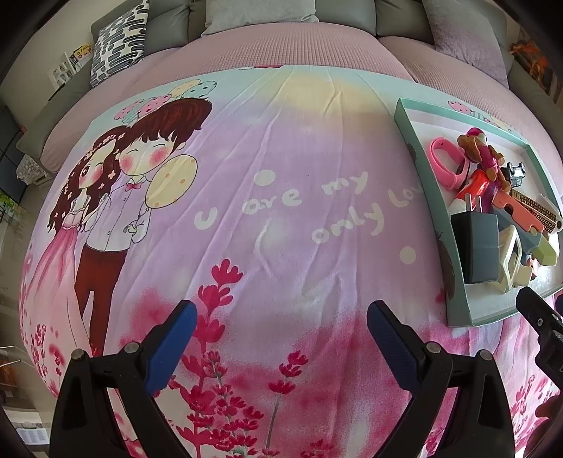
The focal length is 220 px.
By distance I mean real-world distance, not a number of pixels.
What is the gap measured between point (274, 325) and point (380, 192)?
0.134 m

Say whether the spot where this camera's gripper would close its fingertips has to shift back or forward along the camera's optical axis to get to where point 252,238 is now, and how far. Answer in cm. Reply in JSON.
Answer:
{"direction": "forward", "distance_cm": 2.9}

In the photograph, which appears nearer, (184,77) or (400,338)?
(400,338)

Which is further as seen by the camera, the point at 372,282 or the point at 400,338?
the point at 372,282

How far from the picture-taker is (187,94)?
0.252m

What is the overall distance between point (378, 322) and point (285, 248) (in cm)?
8.3

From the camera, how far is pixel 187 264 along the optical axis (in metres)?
0.156

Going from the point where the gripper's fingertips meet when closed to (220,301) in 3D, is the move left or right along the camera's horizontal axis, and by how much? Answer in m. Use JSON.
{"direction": "left", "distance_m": 0.042}

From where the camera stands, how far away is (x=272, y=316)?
0.137 meters

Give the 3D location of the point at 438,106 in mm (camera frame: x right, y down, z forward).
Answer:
(184, -158, 162)

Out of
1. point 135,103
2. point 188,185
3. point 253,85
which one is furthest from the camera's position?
point 135,103

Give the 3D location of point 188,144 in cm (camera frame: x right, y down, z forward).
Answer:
(-10.2, -10.7, 20.5)

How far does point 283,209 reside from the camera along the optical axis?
167 millimetres

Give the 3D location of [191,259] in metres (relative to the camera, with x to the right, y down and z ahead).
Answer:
(-0.069, 0.013, 0.157)

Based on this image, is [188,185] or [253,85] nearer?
[188,185]

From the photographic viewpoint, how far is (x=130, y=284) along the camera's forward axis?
0.502ft

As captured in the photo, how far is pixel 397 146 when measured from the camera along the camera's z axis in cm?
18.0

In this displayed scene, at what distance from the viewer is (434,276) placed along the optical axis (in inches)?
5.25

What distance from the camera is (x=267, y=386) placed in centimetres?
11.8

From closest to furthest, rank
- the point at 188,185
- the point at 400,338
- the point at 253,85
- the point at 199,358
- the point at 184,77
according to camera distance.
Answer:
the point at 400,338, the point at 199,358, the point at 188,185, the point at 253,85, the point at 184,77

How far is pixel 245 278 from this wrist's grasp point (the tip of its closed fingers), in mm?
31

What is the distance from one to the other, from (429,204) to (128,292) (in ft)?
0.886

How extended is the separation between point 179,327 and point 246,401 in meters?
0.074

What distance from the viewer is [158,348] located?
0.221 ft

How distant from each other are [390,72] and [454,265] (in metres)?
0.391

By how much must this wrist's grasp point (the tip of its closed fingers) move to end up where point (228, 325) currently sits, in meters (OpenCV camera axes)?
(-0.035, 0.021, 0.006)

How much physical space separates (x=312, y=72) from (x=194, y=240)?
29.0cm
